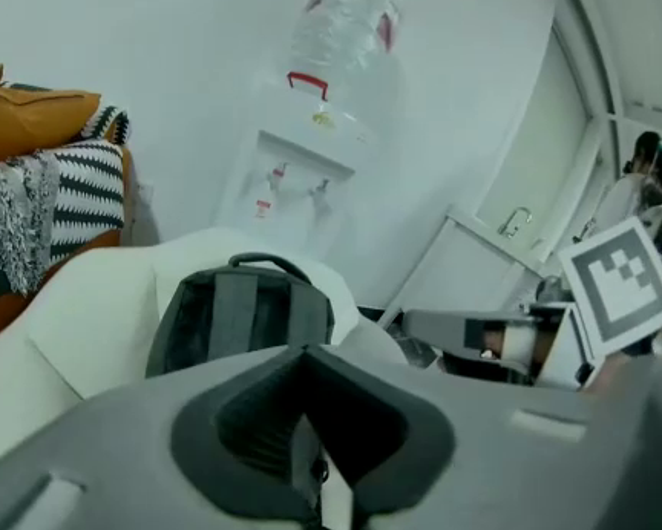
Nearer to camera: the spot at 396,101, or the spot at 327,88?
1) the spot at 396,101
2) the spot at 327,88
Answer: 2
How far from the camera would you say the spot at 339,175 is?
1) 53.1 centimetres
2) 24.6 centimetres
Answer: 1
Between the spot at 327,88 and the spot at 339,175, how far is it?
1) 21.2 centimetres
2) 9.8 centimetres
Answer: 1
What is the distance between the camera and the spot at 147,222?
1) 69.5 centimetres
2) 37.1 centimetres
Answer: 1
Please tell me the depth of the spot at 131,176 as seen from the camera.
1) 100.6 centimetres
2) 58.7 centimetres
Answer: 2
camera distance: the spot at 219,170 less than the spot at 356,140?
1) No
2) Yes
Answer: 1
how far is it the spot at 219,170 to the spot at 356,140
1) 12.2 centimetres
2) 24.4 centimetres
3) 48.8 centimetres
Answer: 3
